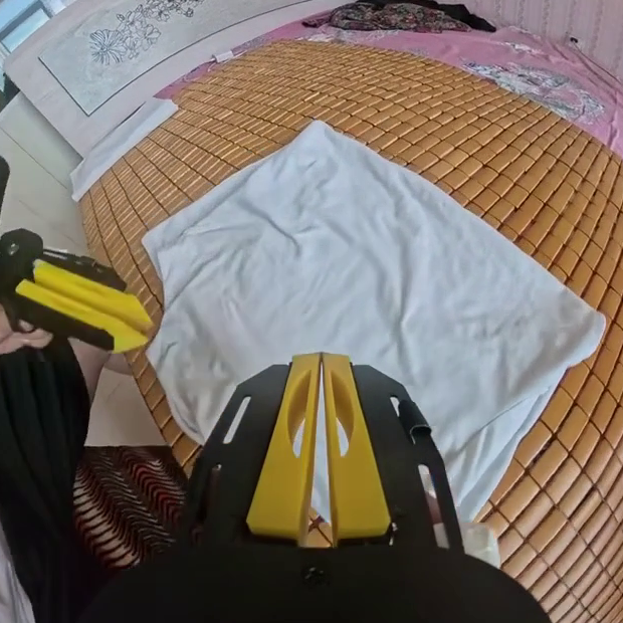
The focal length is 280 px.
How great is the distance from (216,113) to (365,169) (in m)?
0.453

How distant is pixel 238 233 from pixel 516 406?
0.360 meters

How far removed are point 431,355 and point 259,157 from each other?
39.0cm

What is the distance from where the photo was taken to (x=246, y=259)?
0.330m

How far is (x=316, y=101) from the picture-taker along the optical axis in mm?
475

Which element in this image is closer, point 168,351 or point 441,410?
point 441,410

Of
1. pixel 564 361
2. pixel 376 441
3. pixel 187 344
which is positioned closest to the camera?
pixel 376 441

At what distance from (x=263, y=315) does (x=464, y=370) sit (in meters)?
0.206

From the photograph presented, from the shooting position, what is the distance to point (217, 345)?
29.2cm

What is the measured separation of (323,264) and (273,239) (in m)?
0.074

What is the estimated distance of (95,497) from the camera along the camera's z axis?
27.7cm

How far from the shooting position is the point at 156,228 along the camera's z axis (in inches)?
15.58

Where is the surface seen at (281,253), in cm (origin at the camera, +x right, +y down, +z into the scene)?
(-3.4, -6.7, 32.2)

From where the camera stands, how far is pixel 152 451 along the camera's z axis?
480 mm

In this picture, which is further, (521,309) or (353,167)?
(353,167)

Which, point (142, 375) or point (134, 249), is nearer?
point (142, 375)

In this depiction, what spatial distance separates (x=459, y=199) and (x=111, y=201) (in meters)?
0.662

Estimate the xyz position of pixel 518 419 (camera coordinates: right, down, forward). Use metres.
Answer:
(0.181, 0.088, 0.191)

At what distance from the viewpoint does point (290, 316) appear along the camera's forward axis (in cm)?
28.6

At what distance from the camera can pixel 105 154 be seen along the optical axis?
0.635 metres

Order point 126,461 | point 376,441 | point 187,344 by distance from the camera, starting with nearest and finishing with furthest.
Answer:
point 376,441 → point 187,344 → point 126,461

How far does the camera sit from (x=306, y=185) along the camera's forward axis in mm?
361

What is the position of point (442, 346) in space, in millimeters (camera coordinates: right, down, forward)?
(121, 29, 241)
